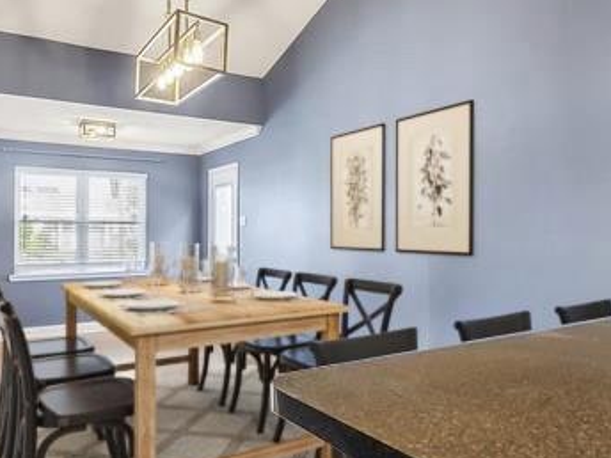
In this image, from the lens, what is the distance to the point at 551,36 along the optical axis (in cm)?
272

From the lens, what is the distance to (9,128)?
548 cm

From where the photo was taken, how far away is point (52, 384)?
228 cm

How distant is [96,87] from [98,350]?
2339 mm

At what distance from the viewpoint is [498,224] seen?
299cm

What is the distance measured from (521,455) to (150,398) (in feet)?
5.44

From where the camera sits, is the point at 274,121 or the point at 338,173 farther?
the point at 274,121

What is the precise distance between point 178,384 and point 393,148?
2.26 metres

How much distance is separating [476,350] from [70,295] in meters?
2.72

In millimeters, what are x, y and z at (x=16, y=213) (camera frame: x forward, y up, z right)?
(5694, 161, -3004)

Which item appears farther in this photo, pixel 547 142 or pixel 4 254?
pixel 4 254

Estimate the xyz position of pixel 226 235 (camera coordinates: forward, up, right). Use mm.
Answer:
(6182, -69, -902)

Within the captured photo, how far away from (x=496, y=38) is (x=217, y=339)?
2286 millimetres

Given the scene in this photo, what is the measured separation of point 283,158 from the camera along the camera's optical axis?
5070mm

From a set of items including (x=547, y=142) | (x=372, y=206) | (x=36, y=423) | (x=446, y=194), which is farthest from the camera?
(x=372, y=206)

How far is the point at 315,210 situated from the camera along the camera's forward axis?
183 inches

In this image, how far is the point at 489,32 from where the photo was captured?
304cm

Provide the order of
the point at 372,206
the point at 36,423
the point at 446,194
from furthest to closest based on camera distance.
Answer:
the point at 372,206 → the point at 446,194 → the point at 36,423

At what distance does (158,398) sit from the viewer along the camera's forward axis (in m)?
3.45

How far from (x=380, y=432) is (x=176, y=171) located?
6216 mm

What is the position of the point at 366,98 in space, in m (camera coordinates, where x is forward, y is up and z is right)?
(4.02, 1.00, 0.47)

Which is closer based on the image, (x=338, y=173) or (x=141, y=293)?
(x=141, y=293)

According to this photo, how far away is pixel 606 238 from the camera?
248 cm
